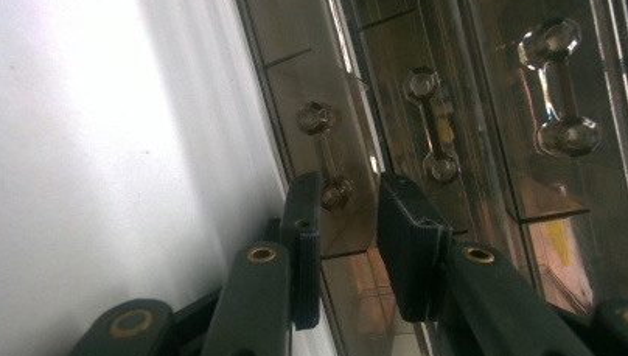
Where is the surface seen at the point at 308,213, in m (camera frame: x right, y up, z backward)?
(-0.001, -0.008, -0.074)

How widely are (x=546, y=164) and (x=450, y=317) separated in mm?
61

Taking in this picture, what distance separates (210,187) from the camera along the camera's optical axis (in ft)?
0.267

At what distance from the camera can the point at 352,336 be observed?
11.3 cm

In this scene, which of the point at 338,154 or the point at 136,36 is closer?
the point at 136,36

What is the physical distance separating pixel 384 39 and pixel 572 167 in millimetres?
66

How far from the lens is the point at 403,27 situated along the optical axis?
10.3cm

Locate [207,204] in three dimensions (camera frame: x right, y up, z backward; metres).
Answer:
(-0.025, -0.006, -0.079)

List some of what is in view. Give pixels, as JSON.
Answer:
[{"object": "clear drawer handle", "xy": [324, 156]}]

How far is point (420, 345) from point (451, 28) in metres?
0.098

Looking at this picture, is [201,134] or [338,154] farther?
[338,154]

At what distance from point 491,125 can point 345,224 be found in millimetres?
54

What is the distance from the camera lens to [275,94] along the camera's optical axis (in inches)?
4.57

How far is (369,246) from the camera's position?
0.364 ft

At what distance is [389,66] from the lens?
0.105 meters

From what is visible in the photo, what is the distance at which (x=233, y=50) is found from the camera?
108mm

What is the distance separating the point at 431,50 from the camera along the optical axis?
0.101m
